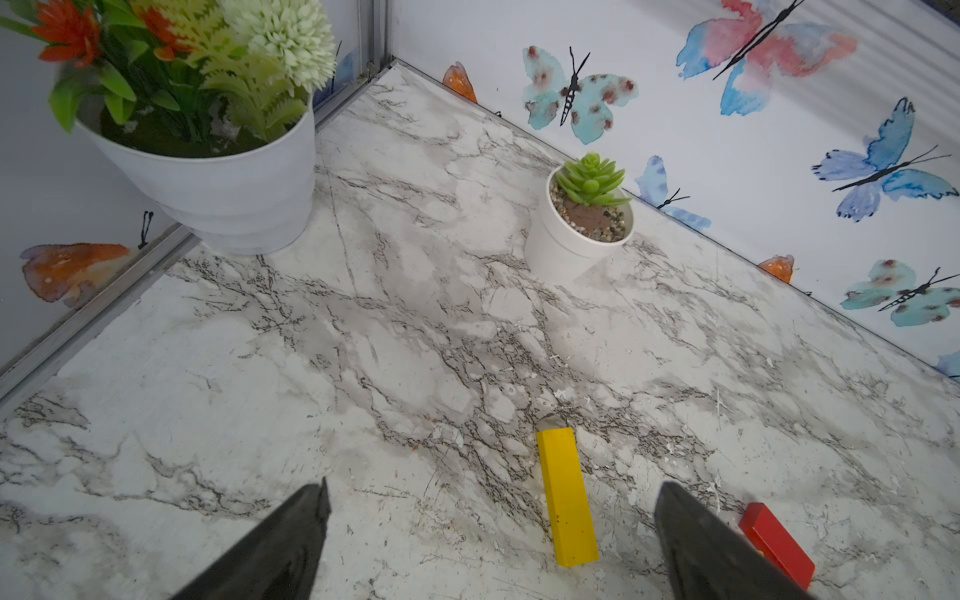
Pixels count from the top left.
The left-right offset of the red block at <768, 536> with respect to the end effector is 0.252 m right.
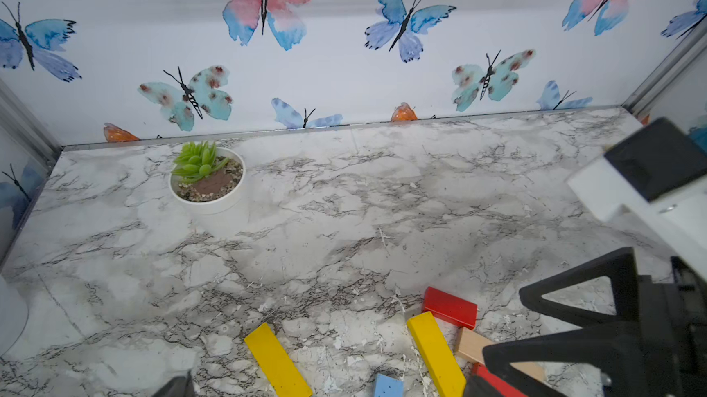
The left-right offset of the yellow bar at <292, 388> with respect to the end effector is 0.031 m left.
